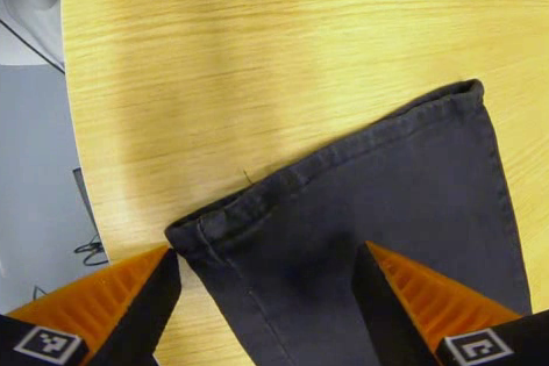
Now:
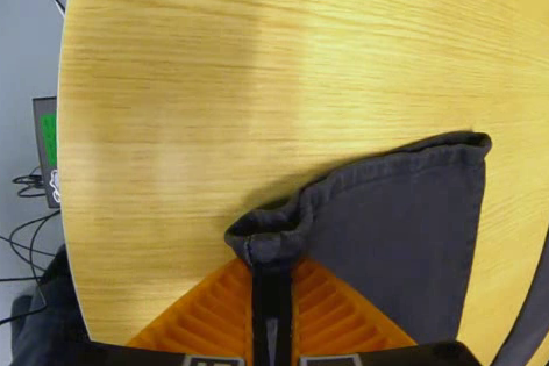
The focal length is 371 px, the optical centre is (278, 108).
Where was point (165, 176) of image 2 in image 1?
[185, 178]
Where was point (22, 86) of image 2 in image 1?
[58, 163]
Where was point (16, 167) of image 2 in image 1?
[80, 238]
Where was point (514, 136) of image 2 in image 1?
[520, 77]
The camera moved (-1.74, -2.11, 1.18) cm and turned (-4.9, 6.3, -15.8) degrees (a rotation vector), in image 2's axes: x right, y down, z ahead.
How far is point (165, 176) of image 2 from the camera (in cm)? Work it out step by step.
In image 1: (185, 178)
Lens distortion: too large to triangulate
Estimated depth ≈ 12.6 cm
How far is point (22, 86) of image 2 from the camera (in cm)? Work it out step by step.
In image 1: (58, 163)
Lens distortion: too large to triangulate
Estimated depth ≈ 77.8 cm
